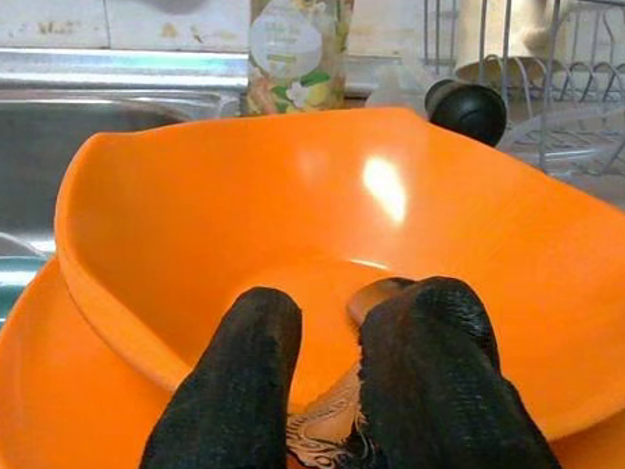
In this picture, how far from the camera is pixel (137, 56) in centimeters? Close to 53.4 centimeters.
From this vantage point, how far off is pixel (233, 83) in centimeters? Its depth is about 52.0 centimeters.
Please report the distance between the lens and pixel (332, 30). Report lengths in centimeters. I'd say 42.0 centimeters.
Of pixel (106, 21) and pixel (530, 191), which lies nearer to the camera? The closer one is pixel (530, 191).
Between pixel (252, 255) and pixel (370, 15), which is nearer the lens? Pixel (252, 255), it seems.
